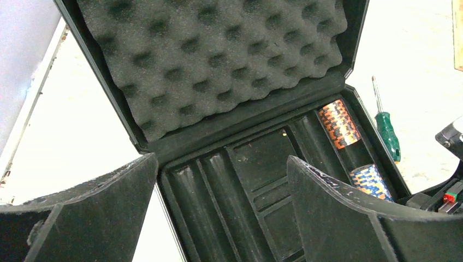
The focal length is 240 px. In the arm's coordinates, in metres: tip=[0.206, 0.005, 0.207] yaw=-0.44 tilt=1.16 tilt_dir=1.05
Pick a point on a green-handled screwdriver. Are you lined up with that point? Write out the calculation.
Green-handled screwdriver: pixel (383, 117)
Spot straight below the gripper: (202, 178)
Error right in the picture: about 0.296 m
Error up in the picture: about 0.108 m
Picture right, in the arm's axes = (cos(yaw), sin(yaw)) = (cos(-0.44), sin(-0.44)) = (0.905, -0.426)
Picture up, in the arm's axes = (-sin(yaw), cos(yaw)) = (0.426, 0.905)
Move = error right * picture right + error up * picture up = 0.296 * (0.905, -0.426) + 0.108 * (0.426, 0.905) = (0.314, -0.028) m
Goal = tip + move = (0.206, 0.005) + (0.314, -0.028) = (0.520, -0.023) m
Distance to move = sqrt(0.314^2 + (-0.028)^2) = 0.315 m
Lined up (within 0.02 m)? 0.315 >= 0.02, so no
